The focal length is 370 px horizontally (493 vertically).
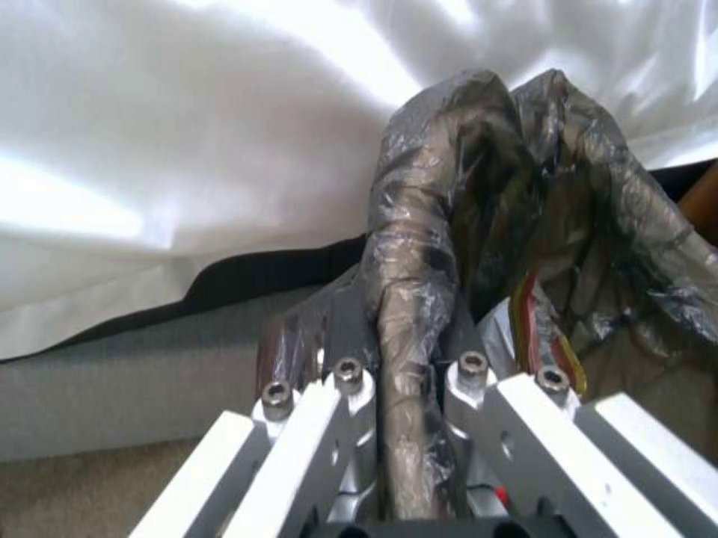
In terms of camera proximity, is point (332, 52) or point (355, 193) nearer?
point (332, 52)

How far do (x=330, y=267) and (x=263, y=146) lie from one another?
198 mm

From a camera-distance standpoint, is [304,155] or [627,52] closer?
[304,155]

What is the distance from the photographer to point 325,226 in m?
0.273

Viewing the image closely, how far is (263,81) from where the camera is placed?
0.196 metres

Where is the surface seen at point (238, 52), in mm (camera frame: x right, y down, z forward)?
(-60, -82, 183)

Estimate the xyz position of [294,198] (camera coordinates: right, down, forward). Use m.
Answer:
(-0.044, -0.037, 0.248)

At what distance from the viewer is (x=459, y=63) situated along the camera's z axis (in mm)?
238

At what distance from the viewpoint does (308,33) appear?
19.2cm

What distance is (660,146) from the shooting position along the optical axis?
373 mm

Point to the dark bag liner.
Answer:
(407, 314)

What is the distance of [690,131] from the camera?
1.234ft

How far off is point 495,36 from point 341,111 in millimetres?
108

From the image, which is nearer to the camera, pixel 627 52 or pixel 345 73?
pixel 345 73

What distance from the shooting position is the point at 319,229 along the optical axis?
0.896ft

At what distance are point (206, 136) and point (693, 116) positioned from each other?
446mm

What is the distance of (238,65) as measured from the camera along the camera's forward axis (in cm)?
18.6
